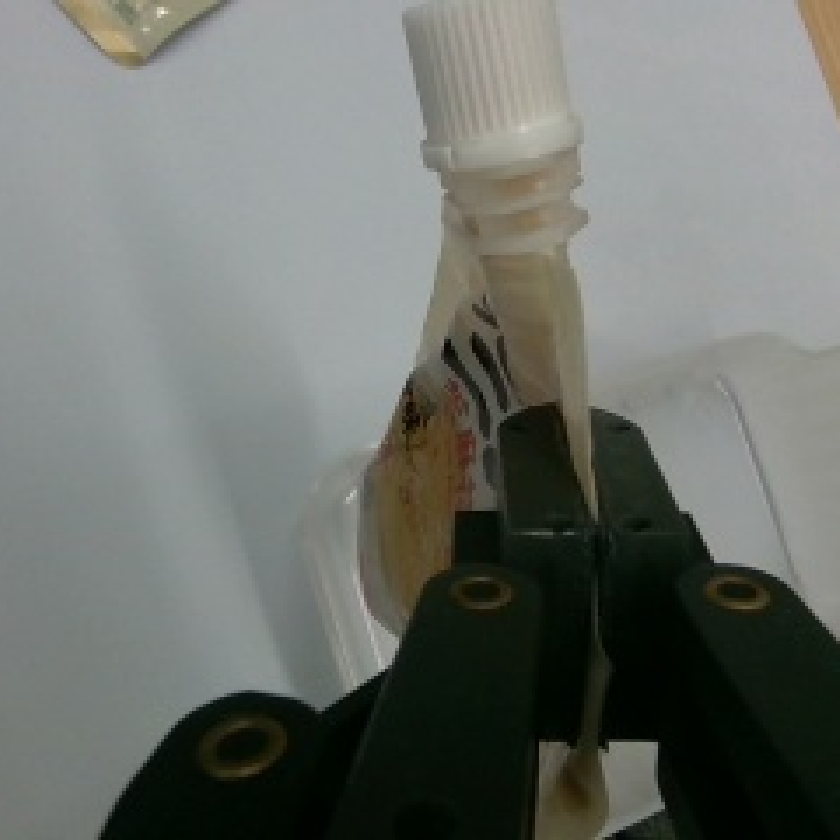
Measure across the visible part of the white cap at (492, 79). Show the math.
Real span ≈ 1.6 cm
Opposite edges: (421, 90), (560, 69)
Span in the image = √((560 − 421)² + (90 − 69)²) = 141 px
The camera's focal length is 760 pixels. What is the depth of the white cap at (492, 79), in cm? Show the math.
Depth = focal length × real span / span in the image = 760 × 1.6 / 141 = 8.6 cm
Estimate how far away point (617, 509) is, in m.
0.09
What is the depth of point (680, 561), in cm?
8.1
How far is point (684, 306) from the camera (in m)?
0.38
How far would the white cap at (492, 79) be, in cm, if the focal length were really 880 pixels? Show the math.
Depth = focal length × real span / span in the image = 880 × 1.6 / 141 = 10.0 cm
